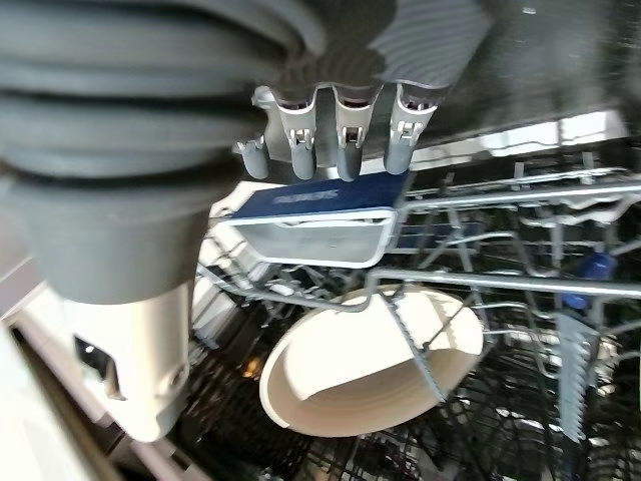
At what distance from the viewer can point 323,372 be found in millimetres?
379

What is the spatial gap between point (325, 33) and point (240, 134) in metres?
0.029

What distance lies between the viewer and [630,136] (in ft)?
0.805

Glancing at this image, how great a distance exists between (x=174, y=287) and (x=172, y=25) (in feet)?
0.183

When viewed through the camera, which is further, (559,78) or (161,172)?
(559,78)

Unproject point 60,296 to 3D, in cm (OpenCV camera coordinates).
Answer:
(-5.7, 0.9, 7.3)

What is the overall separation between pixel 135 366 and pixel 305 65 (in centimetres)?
9.2

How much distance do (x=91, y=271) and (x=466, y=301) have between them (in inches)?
10.91

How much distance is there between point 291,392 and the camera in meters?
0.362

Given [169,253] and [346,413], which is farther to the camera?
[346,413]

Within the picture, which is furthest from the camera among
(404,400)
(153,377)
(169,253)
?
(404,400)

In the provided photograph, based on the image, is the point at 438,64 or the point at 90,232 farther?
the point at 438,64

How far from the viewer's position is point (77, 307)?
0.075 m

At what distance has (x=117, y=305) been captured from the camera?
0.075 metres

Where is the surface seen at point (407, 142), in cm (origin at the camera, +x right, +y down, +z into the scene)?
(4.6, -5.1, 14.2)

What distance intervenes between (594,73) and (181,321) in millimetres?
285

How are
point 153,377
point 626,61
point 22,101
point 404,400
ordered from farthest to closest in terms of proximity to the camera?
point 404,400
point 626,61
point 153,377
point 22,101

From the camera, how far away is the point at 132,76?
0.044 metres

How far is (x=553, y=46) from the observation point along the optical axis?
7.62 inches

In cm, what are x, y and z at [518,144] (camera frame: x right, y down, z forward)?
(19.6, -10.2, 29.2)

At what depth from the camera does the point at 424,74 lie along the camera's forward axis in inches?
3.47

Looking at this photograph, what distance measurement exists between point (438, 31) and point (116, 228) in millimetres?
82

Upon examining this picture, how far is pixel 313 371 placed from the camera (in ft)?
1.223
